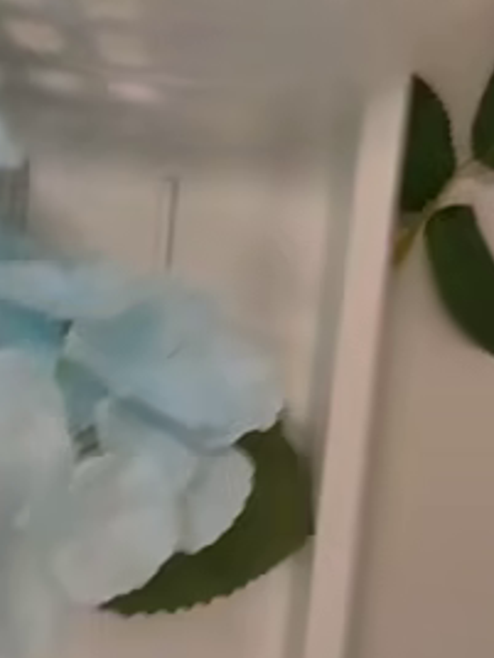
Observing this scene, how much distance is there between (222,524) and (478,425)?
0.12 metres

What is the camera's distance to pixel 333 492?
30.3 cm

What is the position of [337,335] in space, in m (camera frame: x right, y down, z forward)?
(0.030, 0.002, 0.318)

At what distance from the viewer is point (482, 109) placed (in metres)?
0.33

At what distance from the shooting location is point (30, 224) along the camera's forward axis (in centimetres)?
32.8

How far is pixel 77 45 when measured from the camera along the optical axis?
12.21 inches

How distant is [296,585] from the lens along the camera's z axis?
0.33 metres

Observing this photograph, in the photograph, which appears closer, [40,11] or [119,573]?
[119,573]

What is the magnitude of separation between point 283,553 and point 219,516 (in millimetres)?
57

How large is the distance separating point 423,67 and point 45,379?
0.18 metres

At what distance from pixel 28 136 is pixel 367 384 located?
13.6 cm

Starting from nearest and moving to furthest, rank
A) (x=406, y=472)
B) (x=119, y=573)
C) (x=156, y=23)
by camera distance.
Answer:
(x=119, y=573)
(x=156, y=23)
(x=406, y=472)

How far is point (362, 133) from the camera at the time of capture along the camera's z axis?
30.3 centimetres

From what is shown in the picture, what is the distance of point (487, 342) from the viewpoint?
1.125 ft

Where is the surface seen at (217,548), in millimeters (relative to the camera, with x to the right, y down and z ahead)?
(-9, 72, 317)

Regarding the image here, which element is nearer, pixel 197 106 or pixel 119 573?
pixel 119 573

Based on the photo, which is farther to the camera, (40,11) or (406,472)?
(406,472)

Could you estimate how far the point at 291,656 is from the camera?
0.33 meters

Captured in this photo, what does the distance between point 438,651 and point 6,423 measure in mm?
197

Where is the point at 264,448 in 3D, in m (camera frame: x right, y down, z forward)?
(0.006, 0.039, 0.314)

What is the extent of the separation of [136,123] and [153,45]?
30 mm

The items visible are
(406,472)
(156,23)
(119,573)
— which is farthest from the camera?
(406,472)

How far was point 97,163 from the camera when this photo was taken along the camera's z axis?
328 mm
